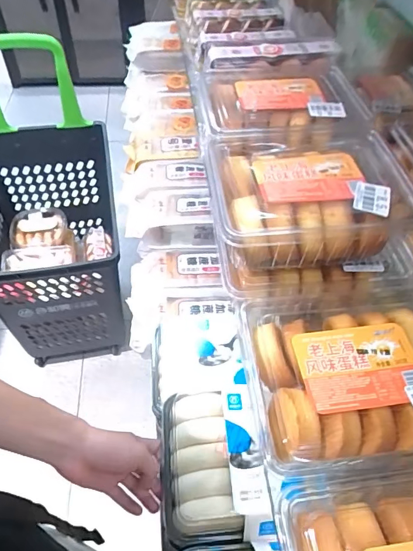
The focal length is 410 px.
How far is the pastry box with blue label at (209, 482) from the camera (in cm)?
44.0
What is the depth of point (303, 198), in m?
0.38
